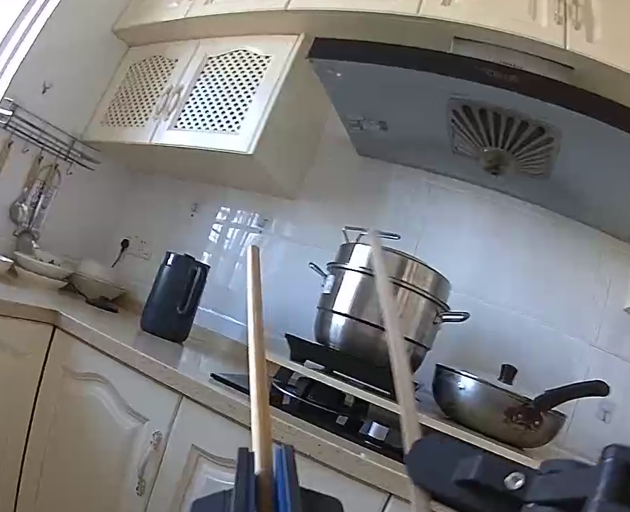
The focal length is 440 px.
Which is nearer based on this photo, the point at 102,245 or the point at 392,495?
the point at 392,495

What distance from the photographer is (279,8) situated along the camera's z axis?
1200 millimetres

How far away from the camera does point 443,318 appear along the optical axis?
0.983 metres

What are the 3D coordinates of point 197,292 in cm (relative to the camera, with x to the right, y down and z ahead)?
(-32.1, 9.6, 116.4)

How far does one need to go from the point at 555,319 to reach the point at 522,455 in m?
0.515

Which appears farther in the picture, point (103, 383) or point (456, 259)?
point (456, 259)

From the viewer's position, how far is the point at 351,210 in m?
1.365

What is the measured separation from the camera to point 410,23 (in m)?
1.084

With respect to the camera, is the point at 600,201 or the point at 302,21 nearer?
the point at 600,201

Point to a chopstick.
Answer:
(257, 373)

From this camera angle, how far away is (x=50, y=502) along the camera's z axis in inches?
29.85

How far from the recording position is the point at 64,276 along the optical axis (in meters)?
1.307

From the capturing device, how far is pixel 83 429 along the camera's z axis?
30.71 inches

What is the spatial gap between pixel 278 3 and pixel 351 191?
652 mm

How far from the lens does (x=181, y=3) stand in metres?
1.367

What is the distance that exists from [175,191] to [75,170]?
0.404 metres

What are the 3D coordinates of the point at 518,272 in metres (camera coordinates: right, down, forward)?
(0.585, 0.022, 1.163)

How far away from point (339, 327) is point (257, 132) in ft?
1.989
